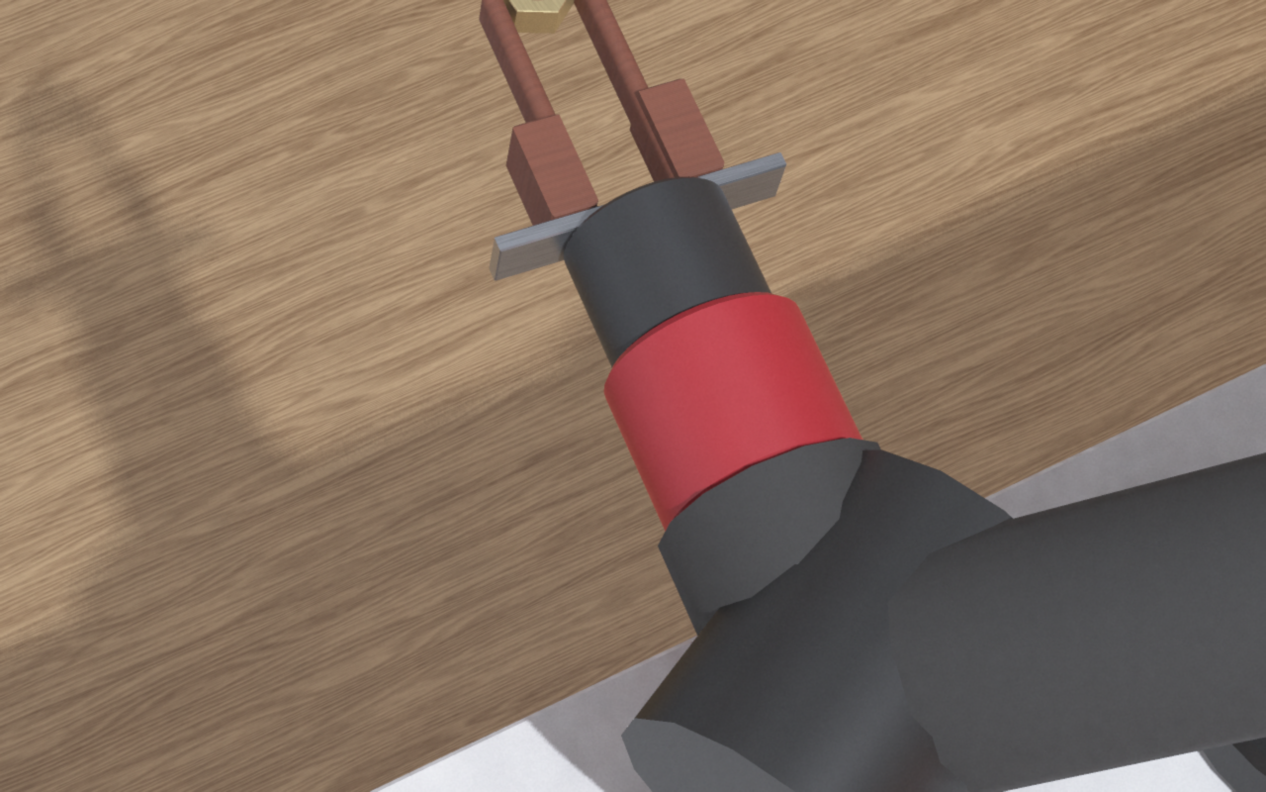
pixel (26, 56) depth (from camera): 221 centimetres
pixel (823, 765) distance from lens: 84 centimetres
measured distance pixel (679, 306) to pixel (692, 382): 3 centimetres
